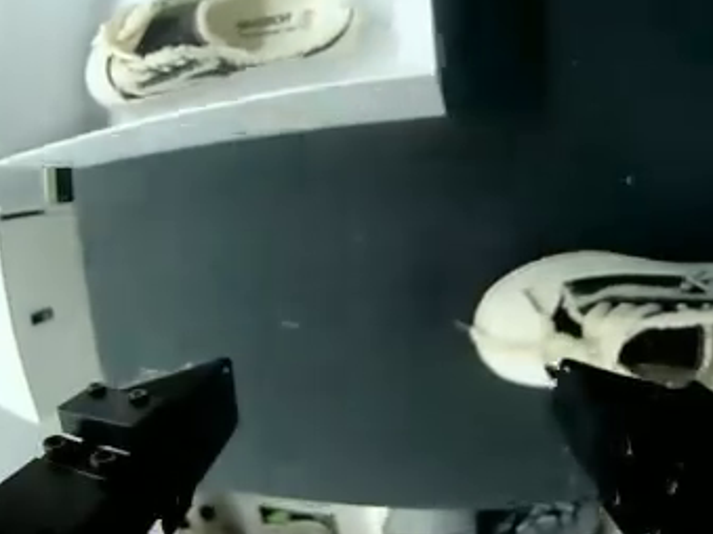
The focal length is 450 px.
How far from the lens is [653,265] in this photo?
281mm

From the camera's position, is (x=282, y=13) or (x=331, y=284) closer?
(x=282, y=13)

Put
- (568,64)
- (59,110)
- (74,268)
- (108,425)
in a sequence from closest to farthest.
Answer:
1. (108,425)
2. (568,64)
3. (59,110)
4. (74,268)

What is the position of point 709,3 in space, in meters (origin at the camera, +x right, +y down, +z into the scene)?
(0.307, -0.222, 0.243)

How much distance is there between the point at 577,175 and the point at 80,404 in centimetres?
33.9

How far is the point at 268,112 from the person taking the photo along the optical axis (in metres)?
0.248

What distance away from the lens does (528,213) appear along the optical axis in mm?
323

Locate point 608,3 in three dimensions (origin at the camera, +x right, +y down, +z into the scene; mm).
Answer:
(203, -210, 270)

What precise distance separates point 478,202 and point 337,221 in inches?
4.45

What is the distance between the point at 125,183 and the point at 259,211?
0.516 feet

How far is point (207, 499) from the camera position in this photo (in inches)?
57.28

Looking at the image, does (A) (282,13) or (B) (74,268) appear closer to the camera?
(A) (282,13)

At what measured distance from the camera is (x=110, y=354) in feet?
1.484

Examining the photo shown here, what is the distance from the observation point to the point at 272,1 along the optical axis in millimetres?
305

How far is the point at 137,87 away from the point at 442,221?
271 millimetres

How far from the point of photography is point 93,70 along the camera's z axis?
32.7 centimetres

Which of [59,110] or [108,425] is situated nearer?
[108,425]

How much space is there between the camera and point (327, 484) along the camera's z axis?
1.372ft

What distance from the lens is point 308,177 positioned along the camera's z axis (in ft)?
1.166

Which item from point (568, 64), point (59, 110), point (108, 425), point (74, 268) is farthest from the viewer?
point (74, 268)

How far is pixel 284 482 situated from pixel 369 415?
0.136 meters

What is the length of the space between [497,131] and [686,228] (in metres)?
0.183

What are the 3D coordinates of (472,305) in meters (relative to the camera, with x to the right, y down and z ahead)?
(0.092, 0.032, 0.347)
